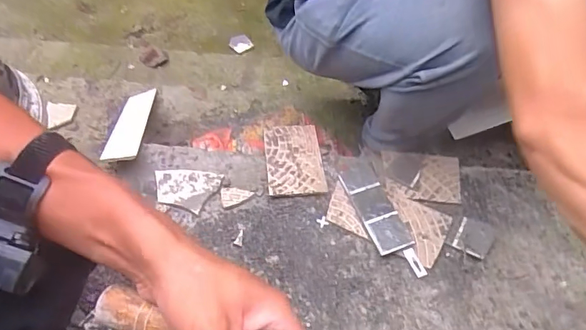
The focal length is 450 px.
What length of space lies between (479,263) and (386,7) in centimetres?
39.9

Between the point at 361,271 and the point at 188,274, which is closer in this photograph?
the point at 188,274

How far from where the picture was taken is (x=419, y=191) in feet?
2.418

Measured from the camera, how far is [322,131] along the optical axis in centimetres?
102.7

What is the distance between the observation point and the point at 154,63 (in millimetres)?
1376

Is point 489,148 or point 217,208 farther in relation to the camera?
point 489,148

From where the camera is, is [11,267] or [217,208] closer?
[11,267]

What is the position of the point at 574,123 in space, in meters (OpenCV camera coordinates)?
(0.228, -0.033, 0.359)

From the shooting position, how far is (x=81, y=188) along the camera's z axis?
302 millimetres

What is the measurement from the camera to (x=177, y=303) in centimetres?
27.9

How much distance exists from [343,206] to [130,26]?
1333mm

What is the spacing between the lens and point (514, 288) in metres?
0.650

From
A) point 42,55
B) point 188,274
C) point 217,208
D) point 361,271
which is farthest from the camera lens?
point 42,55

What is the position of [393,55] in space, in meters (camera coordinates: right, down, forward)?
(0.141, -0.153, 0.620)

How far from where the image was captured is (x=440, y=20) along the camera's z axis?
0.553 metres

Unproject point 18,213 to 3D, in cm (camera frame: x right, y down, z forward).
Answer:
(-18.4, 3.3, 29.9)

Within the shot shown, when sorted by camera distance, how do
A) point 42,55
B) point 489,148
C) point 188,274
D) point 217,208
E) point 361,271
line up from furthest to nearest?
point 42,55 → point 489,148 → point 217,208 → point 361,271 → point 188,274

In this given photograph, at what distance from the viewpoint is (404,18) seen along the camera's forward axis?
0.600 meters

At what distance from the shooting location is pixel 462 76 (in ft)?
1.886

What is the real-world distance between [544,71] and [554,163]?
0.080m

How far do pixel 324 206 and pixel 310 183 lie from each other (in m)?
0.046

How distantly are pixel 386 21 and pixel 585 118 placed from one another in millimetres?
325

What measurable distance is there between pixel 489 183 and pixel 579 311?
0.757 ft
